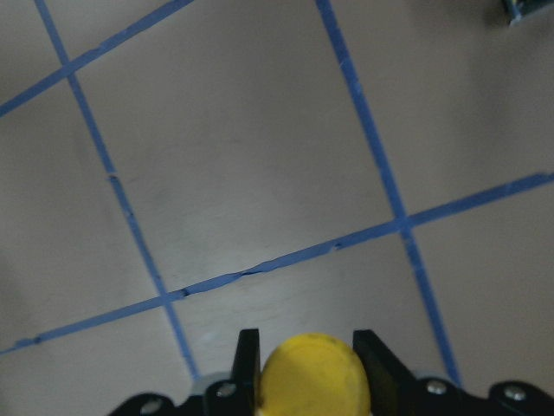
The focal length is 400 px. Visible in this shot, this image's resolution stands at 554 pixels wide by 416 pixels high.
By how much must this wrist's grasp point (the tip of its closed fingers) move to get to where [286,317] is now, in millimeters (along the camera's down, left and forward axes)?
(44, 4, 214)

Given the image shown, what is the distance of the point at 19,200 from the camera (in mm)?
428

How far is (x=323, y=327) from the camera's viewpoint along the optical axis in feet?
1.202

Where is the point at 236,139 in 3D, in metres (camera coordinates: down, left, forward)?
(-0.060, 0.037, 0.354)

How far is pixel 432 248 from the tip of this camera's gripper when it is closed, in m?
0.205

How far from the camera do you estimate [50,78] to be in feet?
1.280

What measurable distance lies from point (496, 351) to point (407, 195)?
149 millimetres

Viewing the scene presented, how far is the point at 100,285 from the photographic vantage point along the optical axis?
16.60 inches

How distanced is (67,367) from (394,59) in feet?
1.526

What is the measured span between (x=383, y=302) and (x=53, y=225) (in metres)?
0.342

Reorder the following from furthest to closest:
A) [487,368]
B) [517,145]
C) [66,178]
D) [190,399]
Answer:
1. [66,178]
2. [487,368]
3. [517,145]
4. [190,399]

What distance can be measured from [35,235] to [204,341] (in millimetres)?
216

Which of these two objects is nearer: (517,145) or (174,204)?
(517,145)

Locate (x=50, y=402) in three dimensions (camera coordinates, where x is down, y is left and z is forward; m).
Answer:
(0.229, 0.269, 0.472)

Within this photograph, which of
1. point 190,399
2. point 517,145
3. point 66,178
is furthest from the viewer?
point 66,178

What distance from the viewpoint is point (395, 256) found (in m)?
0.338

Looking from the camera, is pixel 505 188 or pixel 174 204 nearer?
pixel 505 188

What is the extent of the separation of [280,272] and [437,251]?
0.135 meters

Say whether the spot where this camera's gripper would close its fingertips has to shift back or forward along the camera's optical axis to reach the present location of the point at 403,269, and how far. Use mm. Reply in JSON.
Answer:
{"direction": "forward", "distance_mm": 178}

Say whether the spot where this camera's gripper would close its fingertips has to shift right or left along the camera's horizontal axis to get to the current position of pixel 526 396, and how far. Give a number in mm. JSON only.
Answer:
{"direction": "right", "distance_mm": 53}

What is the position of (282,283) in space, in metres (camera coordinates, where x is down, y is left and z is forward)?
(0.069, -0.004, 0.369)

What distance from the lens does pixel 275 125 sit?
34.3 cm

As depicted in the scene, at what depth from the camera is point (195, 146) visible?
0.365 meters

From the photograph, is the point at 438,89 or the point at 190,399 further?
the point at 438,89

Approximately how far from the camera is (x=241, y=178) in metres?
0.359

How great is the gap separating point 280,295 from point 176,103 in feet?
0.651

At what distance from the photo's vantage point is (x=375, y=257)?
0.342 metres
